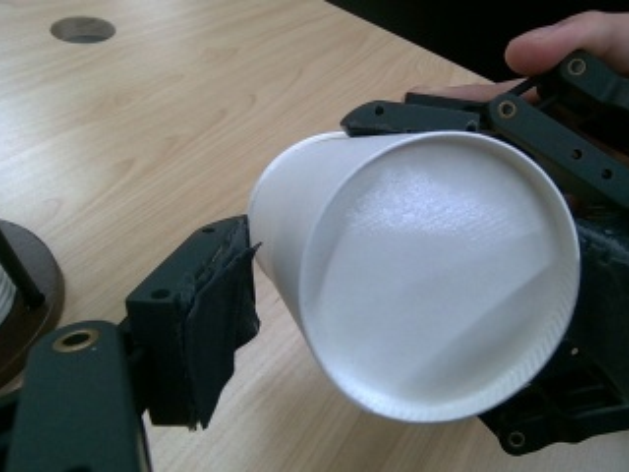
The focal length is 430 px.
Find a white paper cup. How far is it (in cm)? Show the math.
Position in the image: (415, 231)
Edges: (413, 134), (413, 421)
Size in pixels = 421 - 134 = 287 px
True size ≈ 5.1 cm
Depth = focal length * true size / size in pixels = 430 * 5.1 / 287 = 7.6 cm
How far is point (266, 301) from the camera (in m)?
0.233
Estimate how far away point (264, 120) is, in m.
0.336
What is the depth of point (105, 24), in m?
0.383
